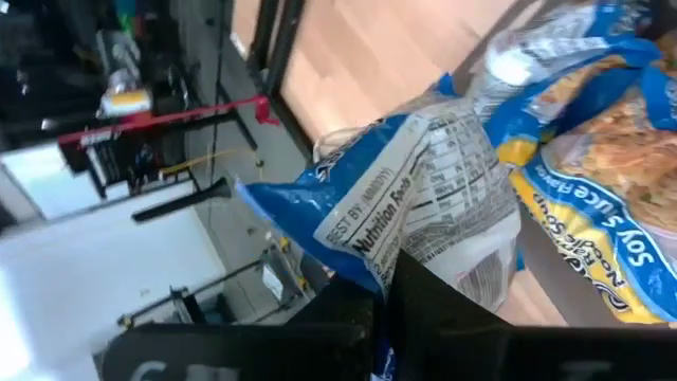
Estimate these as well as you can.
- Okay, pixel <197, 47> versus pixel <554, 223>: which one's closer to the camera?
A) pixel <197, 47>
B) pixel <554, 223>
- B)
- which one closer to camera, pixel <105, 52> or pixel <249, 257>?
A) pixel <249, 257>
B) pixel <105, 52>
- B)
- Measure how far pixel <197, 47> and pixel <554, 223> are from each other.
A) 7.11 m
B) 0.89 m
C) 3.56 m
D) 1.78 m
- C)
- Any idea how far pixel <513, 89> is from pixel <105, 52>?
A) 4.60 m
B) 2.23 m
- B)
- What is the distance between the camera and pixel <513, 89>?
A) 0.10 m
B) 0.18 m
- B)
- Pixel <249, 257> and pixel <257, 312>: distance?
A) 1.25 m
B) 0.62 m
C) 0.31 m
- B)
